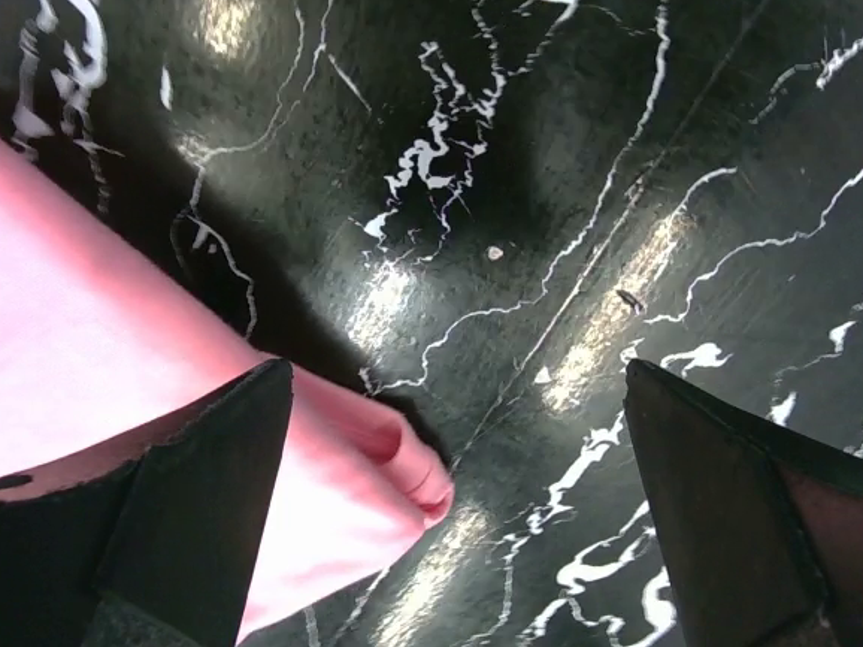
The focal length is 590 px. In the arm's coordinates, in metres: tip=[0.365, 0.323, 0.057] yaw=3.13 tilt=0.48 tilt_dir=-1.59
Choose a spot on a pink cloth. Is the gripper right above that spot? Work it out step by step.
Pink cloth: at (75, 307)
Where the gripper would land: (455, 308)
Offset right in the image ≈ -0.103 m
Offset up in the image ≈ 0.014 m
Image right, in the arm's axes = (cos(yaw), sin(yaw)) = (cos(3.13), sin(3.13)) = (-1.000, 0.012)
Image up, in the arm's axes = (-sin(yaw), cos(yaw)) = (-0.012, -1.000)
Move = offset right × image right + offset up × image up = -0.103 × (-1.000, 0.012) + 0.014 × (-0.012, -1.000) = (0.103, -0.015) m
Goal = tip + move = (0.365, 0.323) + (0.103, -0.015) = (0.468, 0.308) m
Distance to move = √(0.103² + (-0.015)²) = 0.104 m
Lined up (within 0.02 m)? 0.104 ≥ 0.02, so no
